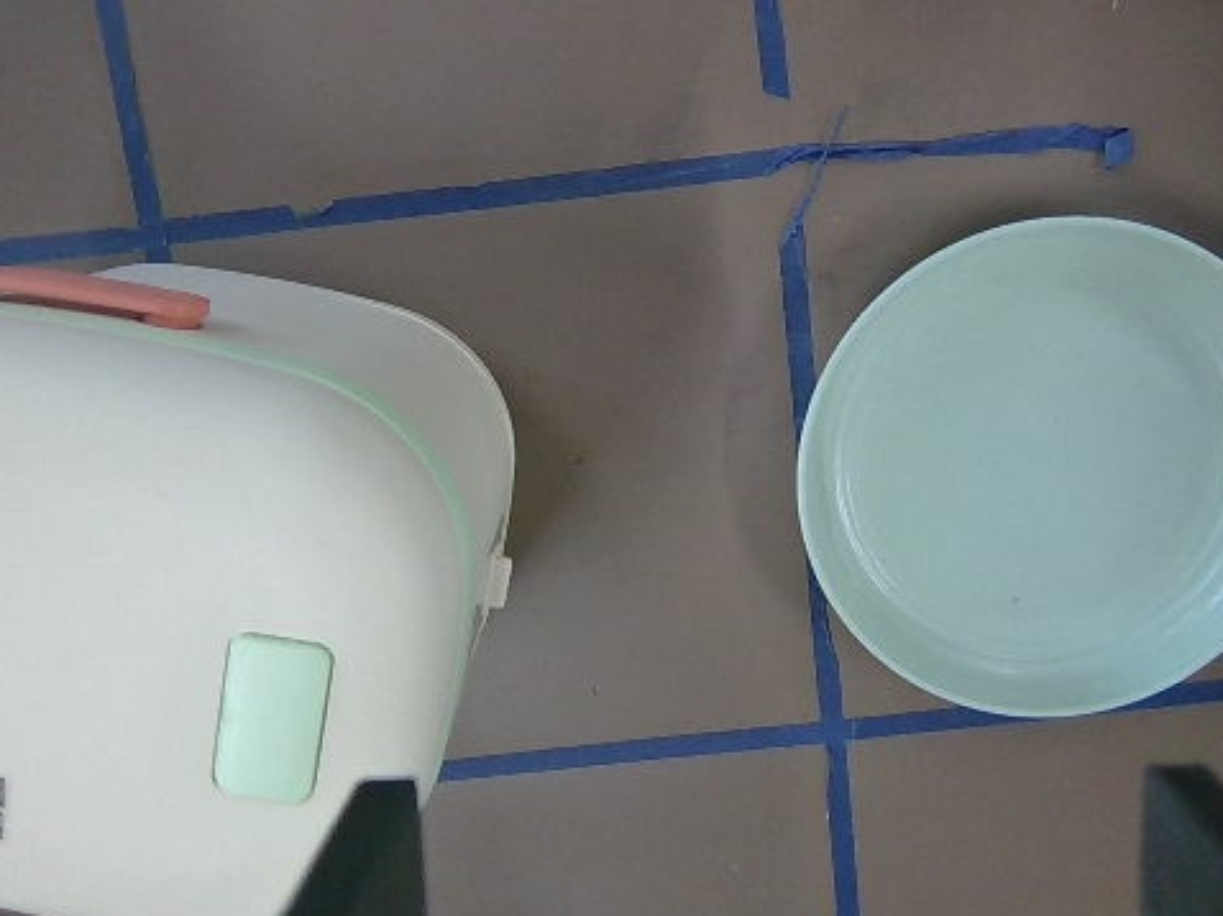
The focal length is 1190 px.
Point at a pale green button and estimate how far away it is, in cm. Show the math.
Pixel: (275, 699)
Edges: (222, 711), (323, 725)
Apparent size = √((323 - 222)² + (725 - 711)²) = 102 px
Real size ≈ 2.5 cm
Distance = focal length · real size / apparent size = 1190 · 2.5 / 102 = 29.2 cm
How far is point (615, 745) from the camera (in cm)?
50.3
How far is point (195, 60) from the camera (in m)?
0.446
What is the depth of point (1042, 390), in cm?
46.4
